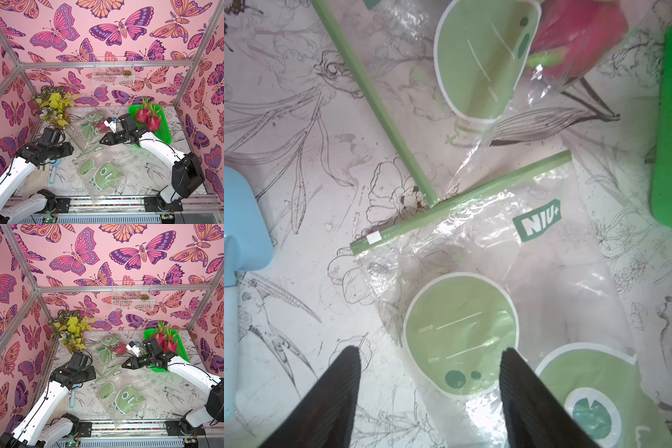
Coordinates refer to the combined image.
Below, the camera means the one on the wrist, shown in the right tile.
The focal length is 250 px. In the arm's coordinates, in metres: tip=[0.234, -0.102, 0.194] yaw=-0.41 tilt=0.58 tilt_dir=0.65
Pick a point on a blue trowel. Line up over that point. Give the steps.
Blue trowel: at (225, 222)
Where the gripper would land: (380, 274)
Error right in the picture ≈ -0.133 m
Error up in the picture ≈ 0.051 m
Picture right, in the arm's axes = (cos(yaw), sin(yaw)) = (cos(-0.41), sin(-0.41)) = (0.917, -0.399)
Picture up, in the arm's axes = (-sin(yaw), cos(yaw)) = (0.399, 0.917)
Move = error right × picture right + error up × picture up = -0.133 × (0.917, -0.399) + 0.051 × (0.399, 0.917) = (-0.102, 0.100) m
New position = tip + move = (0.234, -0.102) + (-0.102, 0.100) = (0.132, -0.002) m
Length of the move = √((-0.102)² + 0.100²) = 0.143 m
Lined up already (within 0.02 m)? 0.143 ≥ 0.02, so no
